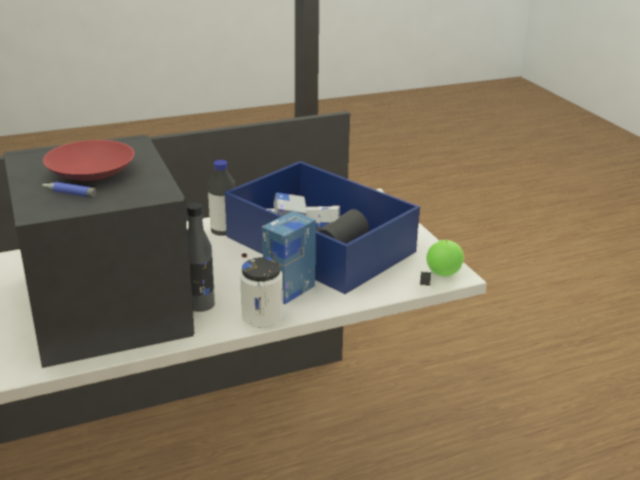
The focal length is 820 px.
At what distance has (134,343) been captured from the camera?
158.9 centimetres

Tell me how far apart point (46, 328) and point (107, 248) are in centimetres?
19.0

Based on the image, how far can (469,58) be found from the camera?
17.933 feet

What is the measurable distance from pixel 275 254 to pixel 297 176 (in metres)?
0.460

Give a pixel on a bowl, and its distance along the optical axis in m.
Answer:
(89, 159), 1.637 m

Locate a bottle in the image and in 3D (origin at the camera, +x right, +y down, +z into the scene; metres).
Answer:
[200, 260], at (-0.240, 0.041, 1.654)

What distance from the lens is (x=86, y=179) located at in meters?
1.530

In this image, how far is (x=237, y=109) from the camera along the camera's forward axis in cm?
501.0

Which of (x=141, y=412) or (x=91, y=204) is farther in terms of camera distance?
(x=141, y=412)

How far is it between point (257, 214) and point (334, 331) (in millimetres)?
942

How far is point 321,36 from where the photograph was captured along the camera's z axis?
5009mm

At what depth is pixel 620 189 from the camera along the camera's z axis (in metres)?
4.062

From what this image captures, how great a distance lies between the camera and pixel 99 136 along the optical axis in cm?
459.1

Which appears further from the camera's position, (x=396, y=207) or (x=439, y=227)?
(x=439, y=227)

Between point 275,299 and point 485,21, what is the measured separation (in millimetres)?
4217

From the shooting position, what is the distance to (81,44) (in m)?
4.514

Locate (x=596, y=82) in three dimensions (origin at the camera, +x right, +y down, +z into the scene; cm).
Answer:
(166.6, -94.9, 496.5)

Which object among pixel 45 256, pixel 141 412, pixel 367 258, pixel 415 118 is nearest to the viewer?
pixel 45 256

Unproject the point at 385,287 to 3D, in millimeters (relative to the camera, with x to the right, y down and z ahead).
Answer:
(144, 104, 1806)
